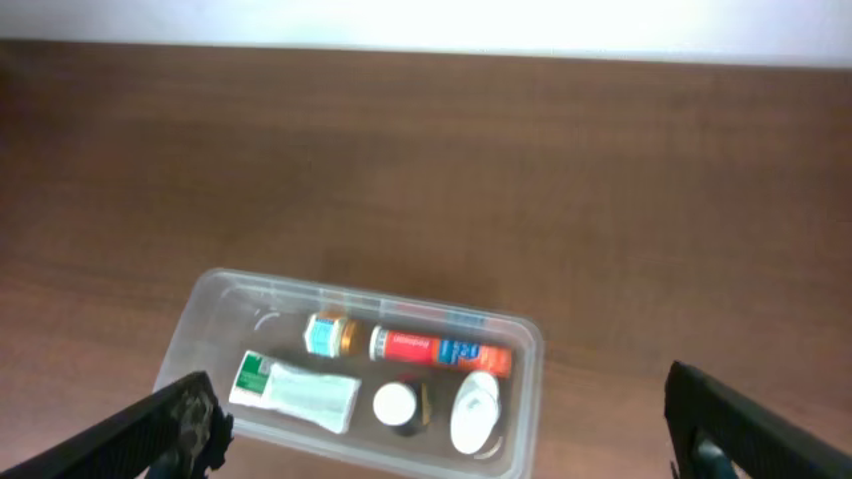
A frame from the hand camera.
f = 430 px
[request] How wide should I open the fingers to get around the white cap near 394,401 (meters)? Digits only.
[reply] 0.034
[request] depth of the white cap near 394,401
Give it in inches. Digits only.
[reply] 13.3
